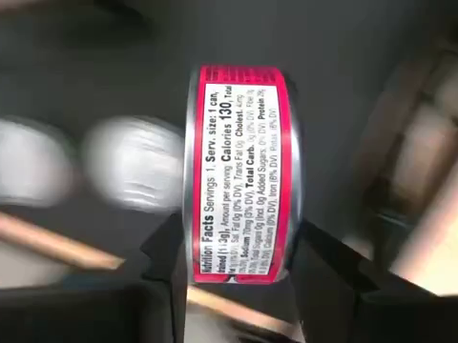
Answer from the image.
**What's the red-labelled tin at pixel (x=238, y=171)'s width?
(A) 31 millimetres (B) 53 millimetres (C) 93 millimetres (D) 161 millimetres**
A

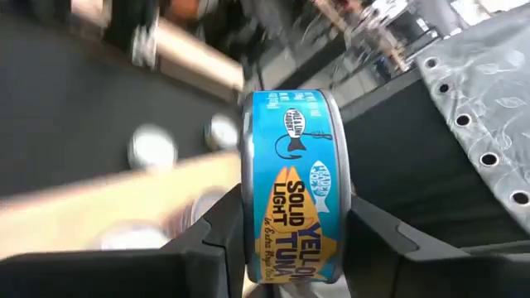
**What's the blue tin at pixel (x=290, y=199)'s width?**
34 millimetres

